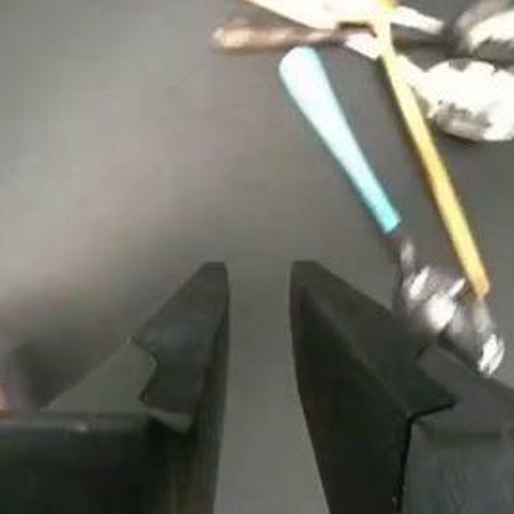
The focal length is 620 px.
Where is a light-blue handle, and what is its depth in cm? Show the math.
Pixel: (300, 69)
Edge pixels: (291, 50), (380, 228)
Span in pixels = sqrt((380 - 291)**2 + (228 - 50)**2) = 199 px
Real span ~ 9.3 cm
Depth = focal length * real span / span in pixels = 620 * 9.3 / 199 = 29.0 cm
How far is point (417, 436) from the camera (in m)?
0.057
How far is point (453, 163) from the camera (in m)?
0.296
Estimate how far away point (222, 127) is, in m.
0.287
